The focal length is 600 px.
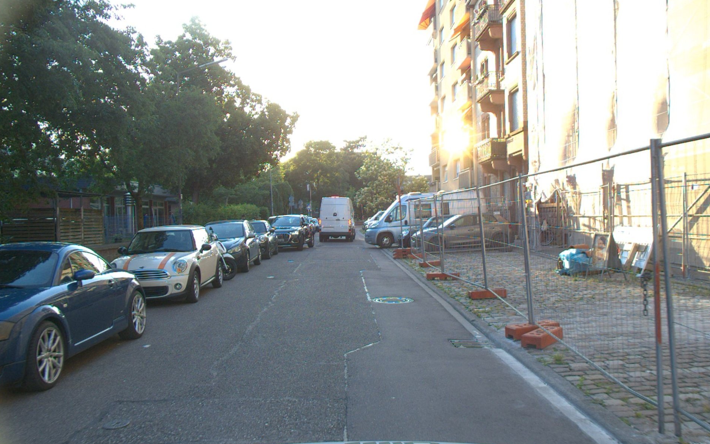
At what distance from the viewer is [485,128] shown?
122 feet

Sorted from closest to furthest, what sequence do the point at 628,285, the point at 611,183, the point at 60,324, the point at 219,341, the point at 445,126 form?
1. the point at 60,324
2. the point at 219,341
3. the point at 628,285
4. the point at 611,183
5. the point at 445,126

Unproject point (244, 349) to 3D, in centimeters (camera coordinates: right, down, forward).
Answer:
(-131, 145, 718)

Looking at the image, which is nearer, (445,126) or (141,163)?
(141,163)

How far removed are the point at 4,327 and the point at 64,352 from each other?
0.84 metres

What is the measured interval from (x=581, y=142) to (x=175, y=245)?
12156 millimetres

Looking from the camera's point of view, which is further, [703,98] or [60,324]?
[703,98]

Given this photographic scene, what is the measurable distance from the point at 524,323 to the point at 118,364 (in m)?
5.30

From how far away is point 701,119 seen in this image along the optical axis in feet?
47.4

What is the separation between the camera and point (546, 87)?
21180 mm

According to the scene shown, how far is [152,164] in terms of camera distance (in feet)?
75.5

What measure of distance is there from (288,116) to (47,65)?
90.1 ft

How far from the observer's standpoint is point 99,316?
681 centimetres

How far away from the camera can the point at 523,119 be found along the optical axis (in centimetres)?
2686

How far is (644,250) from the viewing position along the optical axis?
523 inches

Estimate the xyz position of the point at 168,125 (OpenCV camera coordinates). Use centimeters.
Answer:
(-732, -362, 2364)

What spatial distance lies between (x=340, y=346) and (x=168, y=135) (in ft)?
58.7

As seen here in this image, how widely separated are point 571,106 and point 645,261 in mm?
7185

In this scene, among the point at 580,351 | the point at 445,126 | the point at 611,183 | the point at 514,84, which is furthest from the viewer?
the point at 445,126

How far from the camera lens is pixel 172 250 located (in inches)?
470

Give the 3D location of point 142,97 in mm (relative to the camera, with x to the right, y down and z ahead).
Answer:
(-5714, -3195, 16234)

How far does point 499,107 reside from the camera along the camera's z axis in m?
33.3

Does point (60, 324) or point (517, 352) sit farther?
point (517, 352)
